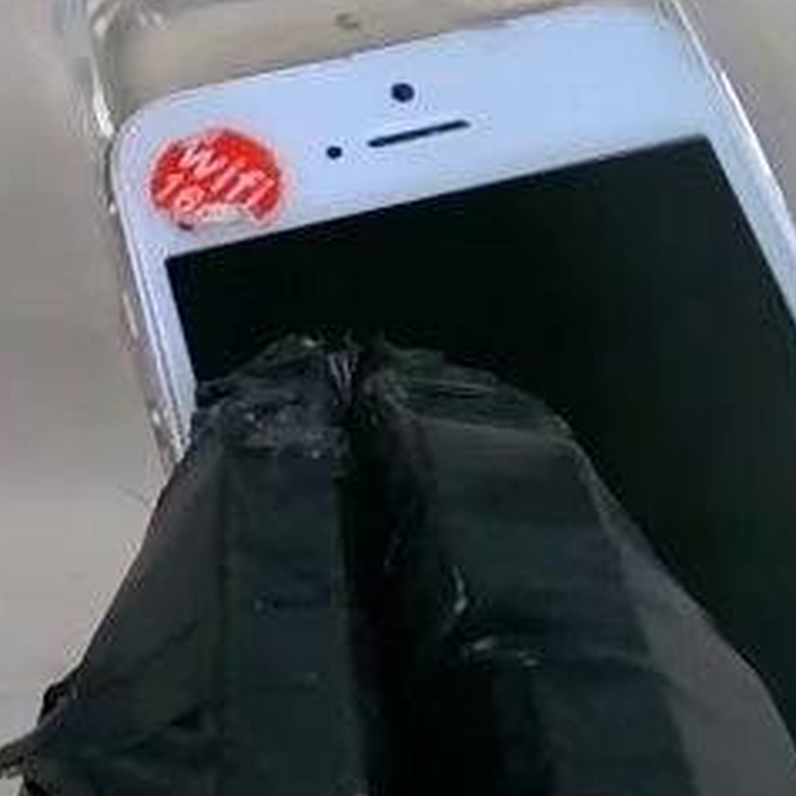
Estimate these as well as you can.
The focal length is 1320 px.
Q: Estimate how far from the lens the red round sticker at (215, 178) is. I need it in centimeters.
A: 11.9 cm.
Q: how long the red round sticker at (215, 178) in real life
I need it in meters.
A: 0.012 m.
